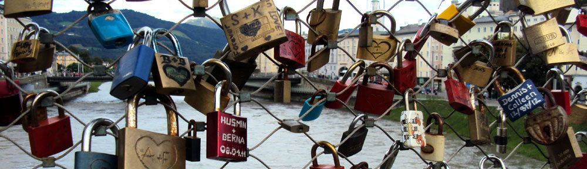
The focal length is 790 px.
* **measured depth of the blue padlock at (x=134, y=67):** 69cm
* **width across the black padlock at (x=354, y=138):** 3cm
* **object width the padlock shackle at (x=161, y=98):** 4cm
